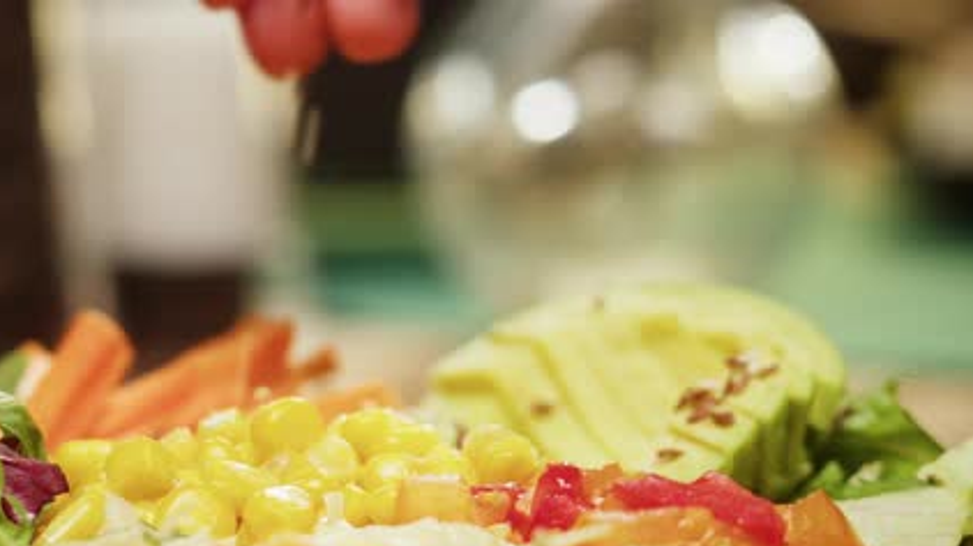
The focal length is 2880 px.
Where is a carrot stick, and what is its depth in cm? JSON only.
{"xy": [197, 381], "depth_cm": 56.2}
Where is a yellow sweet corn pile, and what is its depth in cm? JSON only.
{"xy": [282, 473], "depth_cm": 49.4}
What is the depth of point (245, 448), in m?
0.51
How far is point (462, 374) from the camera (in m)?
0.58
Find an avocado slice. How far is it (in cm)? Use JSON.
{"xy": [653, 381], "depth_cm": 56.2}
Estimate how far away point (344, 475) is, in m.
0.49
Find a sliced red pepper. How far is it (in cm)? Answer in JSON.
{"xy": [711, 501], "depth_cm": 45.1}
